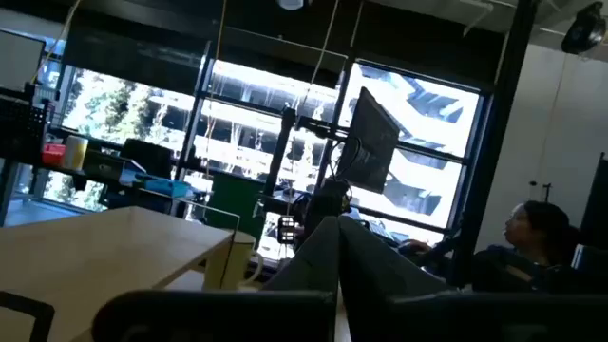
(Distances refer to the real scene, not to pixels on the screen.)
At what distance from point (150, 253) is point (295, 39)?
3426 mm

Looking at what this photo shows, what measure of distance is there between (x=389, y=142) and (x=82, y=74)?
11.876ft

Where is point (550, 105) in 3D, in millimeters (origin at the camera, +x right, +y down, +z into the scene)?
(2440, -682, 3043)

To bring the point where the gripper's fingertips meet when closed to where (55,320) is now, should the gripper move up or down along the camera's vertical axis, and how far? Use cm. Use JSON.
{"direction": "down", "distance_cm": 8.3}

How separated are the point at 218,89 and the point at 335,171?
2.79m

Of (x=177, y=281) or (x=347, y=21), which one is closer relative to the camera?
(x=177, y=281)

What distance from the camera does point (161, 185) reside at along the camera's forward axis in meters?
2.05

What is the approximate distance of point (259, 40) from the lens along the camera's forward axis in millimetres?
3441

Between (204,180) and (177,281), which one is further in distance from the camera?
(204,180)

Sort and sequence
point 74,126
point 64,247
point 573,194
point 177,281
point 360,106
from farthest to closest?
point 74,126
point 573,194
point 360,106
point 177,281
point 64,247

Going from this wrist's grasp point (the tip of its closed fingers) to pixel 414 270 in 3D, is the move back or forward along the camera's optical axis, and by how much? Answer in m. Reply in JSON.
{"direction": "back", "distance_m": 0.043}

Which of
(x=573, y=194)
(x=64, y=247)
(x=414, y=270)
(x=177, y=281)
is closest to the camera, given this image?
(x=414, y=270)

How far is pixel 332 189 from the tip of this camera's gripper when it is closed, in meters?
0.58

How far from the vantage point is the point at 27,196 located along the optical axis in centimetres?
337.5

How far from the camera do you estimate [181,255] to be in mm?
402

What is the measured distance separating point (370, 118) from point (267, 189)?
551 mm

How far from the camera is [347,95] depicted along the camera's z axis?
3520 millimetres

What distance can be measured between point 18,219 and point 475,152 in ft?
15.71

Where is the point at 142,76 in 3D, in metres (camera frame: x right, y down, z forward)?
(-1.850, -1.103, 3.448)

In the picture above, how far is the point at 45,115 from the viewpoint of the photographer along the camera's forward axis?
6.625ft

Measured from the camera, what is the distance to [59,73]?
11.115 feet

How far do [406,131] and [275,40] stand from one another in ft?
5.90

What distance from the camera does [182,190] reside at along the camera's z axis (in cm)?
216.4

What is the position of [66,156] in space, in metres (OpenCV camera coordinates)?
(-1.647, -0.122, 2.082)

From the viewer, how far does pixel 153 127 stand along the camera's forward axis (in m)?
3.49

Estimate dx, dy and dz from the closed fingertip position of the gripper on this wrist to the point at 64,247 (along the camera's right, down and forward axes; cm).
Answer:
(-27.2, 6.0, 21.9)
